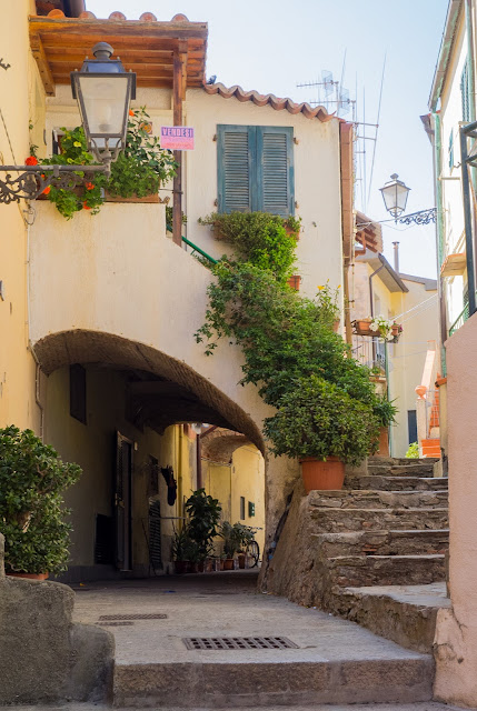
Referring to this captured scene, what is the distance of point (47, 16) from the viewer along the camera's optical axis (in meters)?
11.0

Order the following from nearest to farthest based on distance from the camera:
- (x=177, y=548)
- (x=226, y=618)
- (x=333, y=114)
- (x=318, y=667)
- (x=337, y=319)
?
(x=318, y=667) → (x=226, y=618) → (x=337, y=319) → (x=333, y=114) → (x=177, y=548)

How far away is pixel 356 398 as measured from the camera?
33.2ft

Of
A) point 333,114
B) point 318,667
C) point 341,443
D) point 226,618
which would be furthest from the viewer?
point 333,114

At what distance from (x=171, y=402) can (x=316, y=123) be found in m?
5.88

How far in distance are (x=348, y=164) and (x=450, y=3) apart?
8.45 ft

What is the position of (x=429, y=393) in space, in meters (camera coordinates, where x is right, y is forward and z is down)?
(4.73, 23.08, 0.95)

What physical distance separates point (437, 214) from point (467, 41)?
155 inches

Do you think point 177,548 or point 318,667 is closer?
point 318,667

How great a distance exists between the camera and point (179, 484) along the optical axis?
2067 centimetres

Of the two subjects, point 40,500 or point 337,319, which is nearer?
point 40,500

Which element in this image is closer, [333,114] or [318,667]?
[318,667]

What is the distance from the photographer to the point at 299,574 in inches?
320

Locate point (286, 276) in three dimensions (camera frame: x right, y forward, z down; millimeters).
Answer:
(593, 11586, -986)

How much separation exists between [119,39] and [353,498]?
6172 millimetres

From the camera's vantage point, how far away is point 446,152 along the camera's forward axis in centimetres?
1523

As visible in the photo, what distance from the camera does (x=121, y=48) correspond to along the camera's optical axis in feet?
37.5

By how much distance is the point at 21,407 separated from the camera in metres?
9.54

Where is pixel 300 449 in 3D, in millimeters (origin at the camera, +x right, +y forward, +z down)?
(631, 9461, 952)

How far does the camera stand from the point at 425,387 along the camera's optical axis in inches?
835

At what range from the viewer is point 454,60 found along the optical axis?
47.0 feet

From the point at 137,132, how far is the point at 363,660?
7.62 m

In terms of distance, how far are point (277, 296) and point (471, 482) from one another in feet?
20.5
